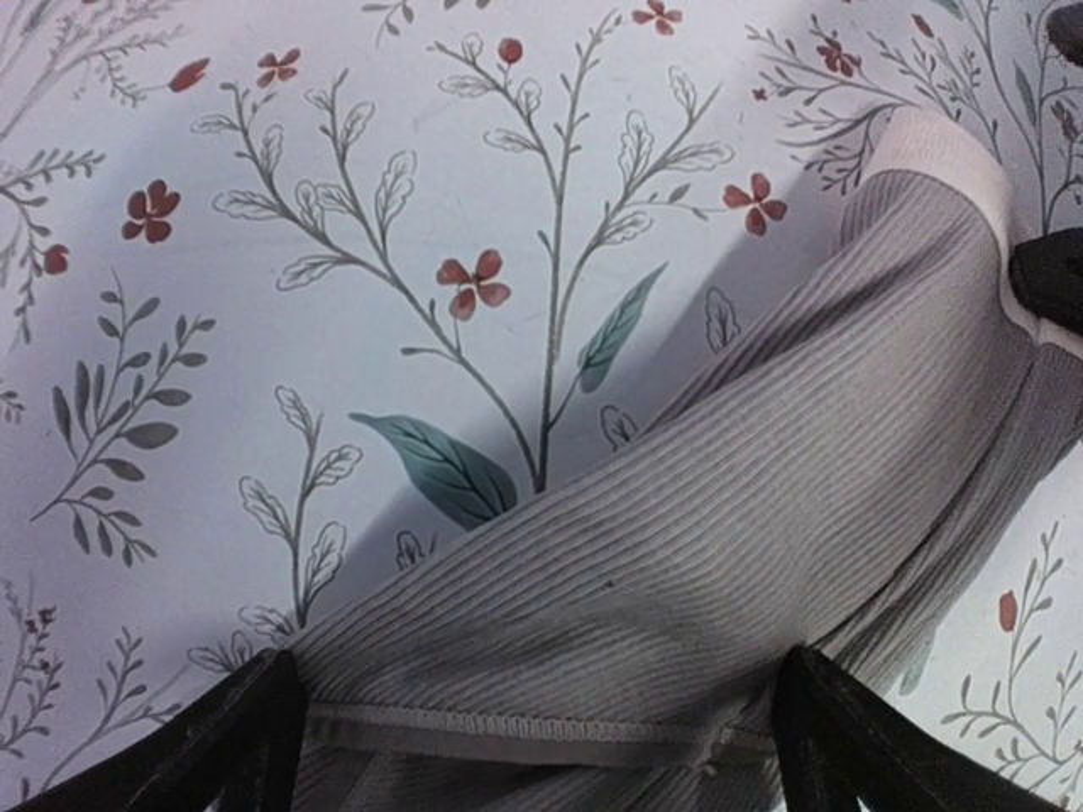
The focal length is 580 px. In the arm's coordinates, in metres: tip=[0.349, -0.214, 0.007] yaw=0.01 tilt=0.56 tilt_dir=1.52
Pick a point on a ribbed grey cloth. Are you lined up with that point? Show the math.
Ribbed grey cloth: pixel (830, 482)
Where the gripper would land: (538, 689)
Gap right in the picture: about 0.046 m
Gap up in the picture: about 0.037 m
Picture right, in the arm's axes = (cos(yaw), sin(yaw)) = (cos(0.01), sin(0.01)) = (1.000, 0.010)
Picture up, in the arm's axes = (-sin(yaw), cos(yaw)) = (-0.010, 1.000)
Move = gap right * picture right + gap up * picture up = 0.046 * (1.000, 0.010) + 0.037 * (-0.010, 1.000) = (0.046, 0.037) m
Target = tip + move = (0.349, -0.214) + (0.046, 0.037) = (0.395, -0.177) m
Distance to move = sqrt(0.046^2 + 0.037^2) = 0.059 m
Lined up (within 0.02 m)? 0.059 >= 0.02, so no
